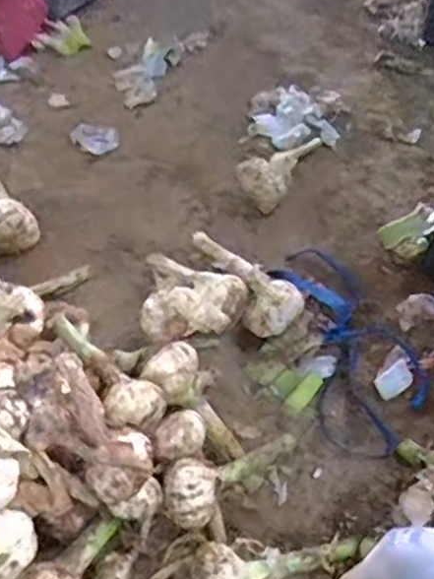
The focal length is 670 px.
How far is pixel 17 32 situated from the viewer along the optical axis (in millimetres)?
820

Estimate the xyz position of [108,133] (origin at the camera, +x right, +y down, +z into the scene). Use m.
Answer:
(-0.116, -0.166, 0.736)

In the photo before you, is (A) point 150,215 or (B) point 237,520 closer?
(B) point 237,520

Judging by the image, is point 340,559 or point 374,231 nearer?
point 340,559

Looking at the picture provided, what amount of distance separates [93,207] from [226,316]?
21.3 centimetres

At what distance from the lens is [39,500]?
1.424 ft

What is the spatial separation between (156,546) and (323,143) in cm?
45.5

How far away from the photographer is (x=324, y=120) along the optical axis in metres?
0.756

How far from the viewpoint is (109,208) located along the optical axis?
0.698 metres

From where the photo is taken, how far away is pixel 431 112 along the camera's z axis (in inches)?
30.64

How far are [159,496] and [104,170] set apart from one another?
374mm

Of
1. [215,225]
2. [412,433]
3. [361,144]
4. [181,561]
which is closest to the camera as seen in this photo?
[181,561]

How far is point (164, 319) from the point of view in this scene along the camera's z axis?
0.540 meters

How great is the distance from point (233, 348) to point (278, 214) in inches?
6.12

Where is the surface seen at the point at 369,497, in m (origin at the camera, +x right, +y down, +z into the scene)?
(0.123, 0.167, 0.530)

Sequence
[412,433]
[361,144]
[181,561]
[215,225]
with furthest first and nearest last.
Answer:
[361,144] → [215,225] → [412,433] → [181,561]

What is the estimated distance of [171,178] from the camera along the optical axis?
72.1cm

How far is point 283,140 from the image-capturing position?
2.390ft

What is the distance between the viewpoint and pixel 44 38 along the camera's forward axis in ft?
2.677

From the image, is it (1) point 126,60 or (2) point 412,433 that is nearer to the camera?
(2) point 412,433

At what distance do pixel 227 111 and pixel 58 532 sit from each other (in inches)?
19.21

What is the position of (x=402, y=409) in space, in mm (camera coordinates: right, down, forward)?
(160, 104, 576)

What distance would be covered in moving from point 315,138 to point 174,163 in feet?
0.506
